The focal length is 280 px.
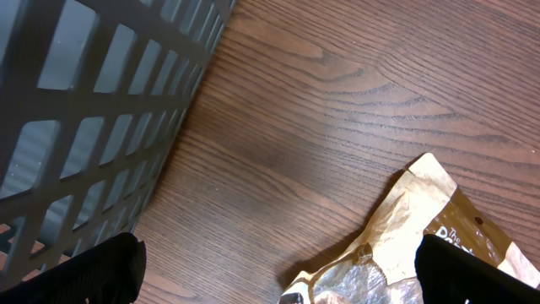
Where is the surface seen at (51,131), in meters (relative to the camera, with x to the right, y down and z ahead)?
(-0.069, -0.007, 0.086)

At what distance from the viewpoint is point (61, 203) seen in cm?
11.0

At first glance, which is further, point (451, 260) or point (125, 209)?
point (125, 209)

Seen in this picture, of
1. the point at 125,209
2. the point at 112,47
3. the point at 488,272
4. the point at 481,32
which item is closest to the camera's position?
the point at 488,272

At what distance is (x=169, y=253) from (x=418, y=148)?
0.277 metres

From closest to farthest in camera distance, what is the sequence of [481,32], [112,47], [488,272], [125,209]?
[488,272], [112,47], [125,209], [481,32]

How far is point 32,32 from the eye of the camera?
0.066 m

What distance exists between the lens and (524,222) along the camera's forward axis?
259 millimetres

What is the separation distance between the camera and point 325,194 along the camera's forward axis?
0.888 ft

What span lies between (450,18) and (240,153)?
0.742 ft

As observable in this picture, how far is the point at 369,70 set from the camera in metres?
0.251

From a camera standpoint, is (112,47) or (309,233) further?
(309,233)

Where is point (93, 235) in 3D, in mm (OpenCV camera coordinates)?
(-104, 48, 158)

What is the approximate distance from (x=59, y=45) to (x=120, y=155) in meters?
0.077

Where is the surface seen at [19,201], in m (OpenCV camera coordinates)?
(-0.081, 0.016, 0.087)

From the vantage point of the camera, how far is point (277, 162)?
0.887 feet

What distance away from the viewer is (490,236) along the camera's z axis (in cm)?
24.3

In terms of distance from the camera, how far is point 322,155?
10.45 inches

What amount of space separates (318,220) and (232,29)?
20.3cm

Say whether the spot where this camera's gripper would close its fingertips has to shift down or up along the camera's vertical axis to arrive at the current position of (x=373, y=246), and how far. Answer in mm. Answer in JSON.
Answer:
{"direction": "down", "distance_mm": 48}

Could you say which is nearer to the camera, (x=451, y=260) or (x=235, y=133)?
(x=451, y=260)

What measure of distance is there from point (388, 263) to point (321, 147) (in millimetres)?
118

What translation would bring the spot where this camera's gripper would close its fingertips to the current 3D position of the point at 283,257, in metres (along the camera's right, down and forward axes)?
(0.013, 0.075, 0.189)

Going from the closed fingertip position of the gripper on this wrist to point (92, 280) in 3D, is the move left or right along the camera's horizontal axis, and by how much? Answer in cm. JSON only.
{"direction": "left", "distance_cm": 4.6}

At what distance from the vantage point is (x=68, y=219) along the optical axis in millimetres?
121

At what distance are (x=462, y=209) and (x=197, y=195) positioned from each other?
25.2 cm

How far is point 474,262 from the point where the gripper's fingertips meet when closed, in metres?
0.060
